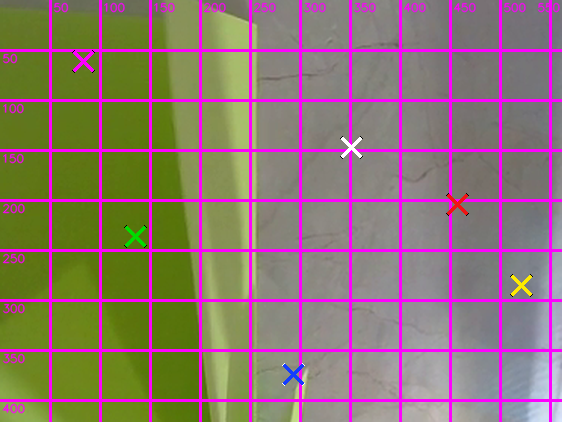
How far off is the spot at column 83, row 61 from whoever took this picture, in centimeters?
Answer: 11.8
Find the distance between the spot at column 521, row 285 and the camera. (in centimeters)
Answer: 35.1
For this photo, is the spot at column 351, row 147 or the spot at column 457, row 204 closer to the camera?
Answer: spot at column 351, row 147
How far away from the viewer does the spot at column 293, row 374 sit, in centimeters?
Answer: 19.3
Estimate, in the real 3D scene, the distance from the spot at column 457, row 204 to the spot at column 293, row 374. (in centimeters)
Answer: 11.6
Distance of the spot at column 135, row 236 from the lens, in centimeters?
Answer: 13.4
